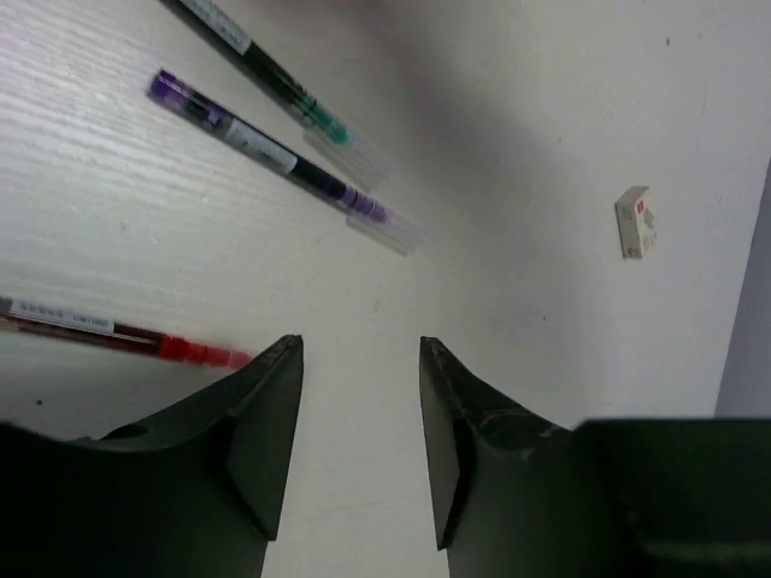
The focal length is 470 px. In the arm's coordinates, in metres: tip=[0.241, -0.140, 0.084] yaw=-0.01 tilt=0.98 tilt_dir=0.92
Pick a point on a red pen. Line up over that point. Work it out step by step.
Red pen: at (121, 335)
Spot straight below the gripper: (254, 313)
Offset right in the picture ≈ -0.053 m
Offset up in the picture ≈ -0.001 m
Picture right, in the arm's axes = (cos(yaw), sin(yaw)) = (cos(-0.01), sin(-0.01)) = (1.000, -0.010)
Picture up, in the arm's axes = (-sin(yaw), cos(yaw)) = (0.010, 1.000)
Move = offset right * picture right + offset up * picture up = -0.053 * (1.000, -0.010) + (-0.001) * (0.010, 1.000) = (-0.053, 0.000) m
Target = tip + move = (0.241, -0.140) + (-0.053, 0.000) = (0.188, -0.140) m
Length of the move = sqrt((-0.053)^2 + 0.000^2) = 0.053 m
Lined up to begin with (within 0.02 m)? 0.053 >= 0.02, so no
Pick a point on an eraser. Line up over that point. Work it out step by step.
Eraser: at (635, 222)
Spot straight below the gripper: (254, 313)
Offset right in the picture ≈ 0.327 m
Offset up in the picture ≈ 0.037 m
Picture right, in the arm's axes = (cos(yaw), sin(yaw)) = (cos(-0.01), sin(-0.01)) = (1.000, -0.010)
Picture up, in the arm's axes = (-sin(yaw), cos(yaw)) = (0.010, 1.000)
Move = offset right * picture right + offset up * picture up = 0.327 * (1.000, -0.010) + 0.037 * (0.010, 1.000) = (0.327, 0.034) m
Target = tip + move = (0.241, -0.140) + (0.327, 0.034) = (0.568, -0.106) m
Length of the move = sqrt(0.327^2 + 0.034^2) = 0.329 m
Lined up to begin with (within 0.02 m)? 0.329 >= 0.02, so no
